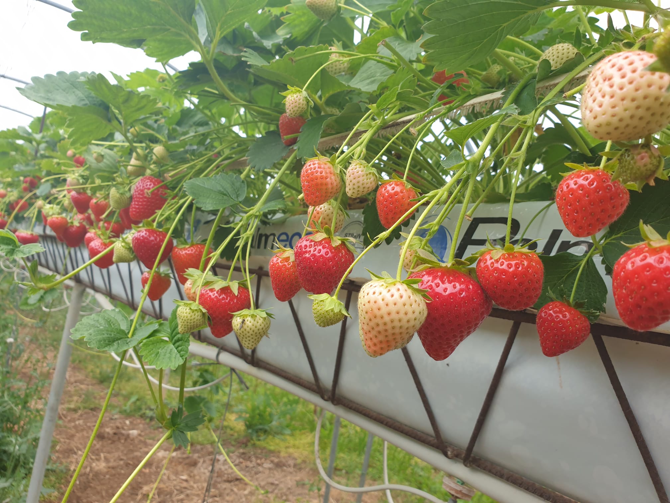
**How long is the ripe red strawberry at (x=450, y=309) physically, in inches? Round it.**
I'd guess 2 inches.

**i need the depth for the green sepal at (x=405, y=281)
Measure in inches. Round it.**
Estimated at 9 inches.

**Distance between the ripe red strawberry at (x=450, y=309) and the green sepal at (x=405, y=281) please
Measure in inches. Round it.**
~1 inch

